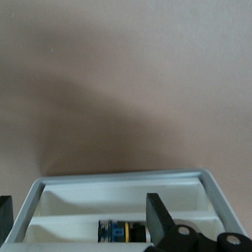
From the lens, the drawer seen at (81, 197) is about 36.9 cm away.
